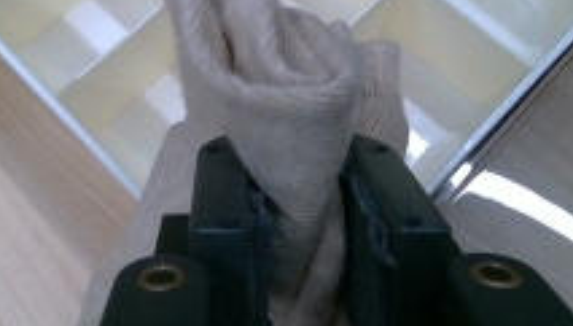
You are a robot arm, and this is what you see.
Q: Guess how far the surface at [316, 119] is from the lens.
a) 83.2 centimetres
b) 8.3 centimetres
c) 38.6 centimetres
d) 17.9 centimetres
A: b
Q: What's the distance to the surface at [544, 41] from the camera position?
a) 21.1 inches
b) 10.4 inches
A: b
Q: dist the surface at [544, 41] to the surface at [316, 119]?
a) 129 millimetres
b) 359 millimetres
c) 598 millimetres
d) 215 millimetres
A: d
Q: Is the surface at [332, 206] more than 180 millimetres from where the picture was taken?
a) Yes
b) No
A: b
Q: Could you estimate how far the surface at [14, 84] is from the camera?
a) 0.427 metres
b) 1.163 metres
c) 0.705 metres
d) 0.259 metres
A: d
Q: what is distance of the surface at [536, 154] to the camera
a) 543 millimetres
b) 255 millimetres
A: b
